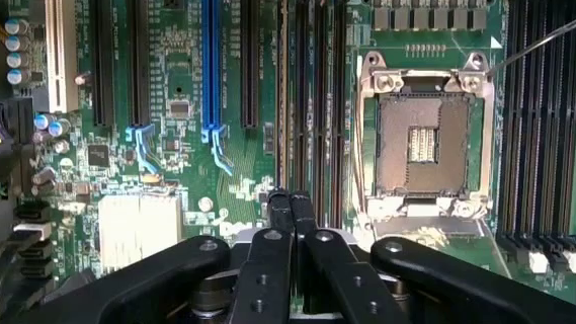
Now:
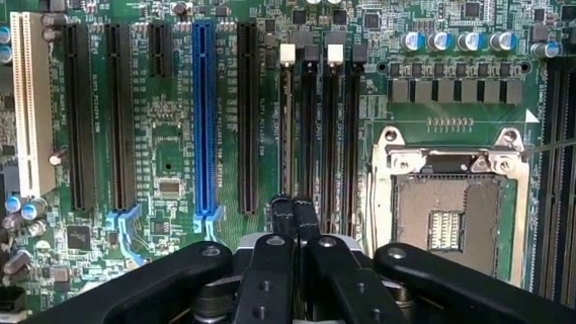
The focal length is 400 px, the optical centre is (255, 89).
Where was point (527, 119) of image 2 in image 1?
[492, 45]
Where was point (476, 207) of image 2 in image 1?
[449, 122]
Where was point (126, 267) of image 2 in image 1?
[140, 182]
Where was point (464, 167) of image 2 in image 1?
[438, 87]
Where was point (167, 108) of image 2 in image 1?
[178, 37]
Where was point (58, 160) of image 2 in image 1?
[82, 80]
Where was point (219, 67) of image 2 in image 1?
[224, 0]
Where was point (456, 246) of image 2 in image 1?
[432, 159]
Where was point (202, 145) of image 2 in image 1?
[210, 67]
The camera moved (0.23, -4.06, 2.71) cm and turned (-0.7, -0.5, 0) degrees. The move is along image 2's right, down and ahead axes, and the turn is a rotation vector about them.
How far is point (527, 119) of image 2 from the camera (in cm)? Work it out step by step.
Same point in image 1: (492, 45)
Lens distortion: small
Corrected for the turn = (492, 45) rotated by (0.7, 0.5, 0) degrees = (497, 40)
Disparity in y = 40 - 119 = -79 px
Pixels from centre = 40 - 89 = -49 px
Depth = (focal length * move down - pixels from centre * move ahead) / disparity = (400 * (-4.06) - (-49) * 2.71) / (-79) = (-1624 - (-132.79)) / (-79) = -1491.21 / (-79) = 18.9 cm
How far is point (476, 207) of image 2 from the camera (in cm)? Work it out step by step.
Same point in image 1: (449, 122)
Lens distortion: small
Corrected for the turn = (449, 122) rotated by (0.7, 0.5, 0) degrees = (453, 117)
Disparity in y = 117 - 207 = -90 px
Pixels from centre = 117 - 89 = 28 px
Depth = (focal length * move down - pixels from centre * move ahead) / disparity = (400 * (-4.06) - 28 * 2.71) / (-90) = (-1624 - 75.88) / (-90) = -1699.88 / (-90) = 18.9 cm
